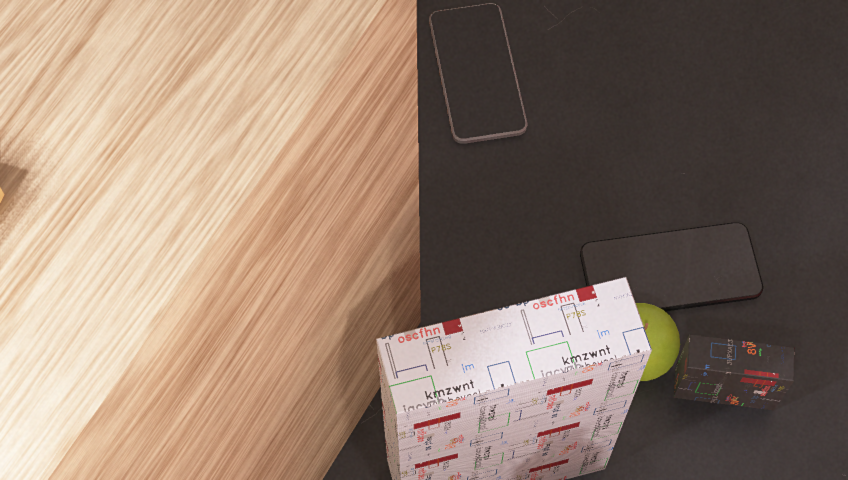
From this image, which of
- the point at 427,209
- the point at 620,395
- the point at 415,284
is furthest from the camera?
the point at 427,209

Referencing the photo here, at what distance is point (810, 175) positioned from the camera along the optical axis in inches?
53.73

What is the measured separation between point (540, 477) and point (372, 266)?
0.911 ft

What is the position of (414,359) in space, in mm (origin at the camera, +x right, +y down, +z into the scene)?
(-6, 82, 977)

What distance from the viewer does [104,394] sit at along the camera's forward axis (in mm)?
698

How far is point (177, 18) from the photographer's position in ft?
2.60

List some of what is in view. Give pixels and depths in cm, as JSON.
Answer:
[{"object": "phone", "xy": [477, 73], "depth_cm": 140.5}]

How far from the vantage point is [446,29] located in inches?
56.20

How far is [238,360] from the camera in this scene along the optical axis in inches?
33.96

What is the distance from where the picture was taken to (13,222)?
29.08 inches

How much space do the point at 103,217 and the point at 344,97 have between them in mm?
156

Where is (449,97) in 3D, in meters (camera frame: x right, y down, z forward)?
(0.025, -0.139, 1.394)

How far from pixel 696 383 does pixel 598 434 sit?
137 mm

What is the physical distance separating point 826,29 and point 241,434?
2.610 feet

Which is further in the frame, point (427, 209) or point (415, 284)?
point (427, 209)

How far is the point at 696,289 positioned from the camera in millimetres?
1305

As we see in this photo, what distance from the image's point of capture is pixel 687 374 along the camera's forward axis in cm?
121.4

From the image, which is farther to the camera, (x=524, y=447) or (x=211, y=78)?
(x=524, y=447)
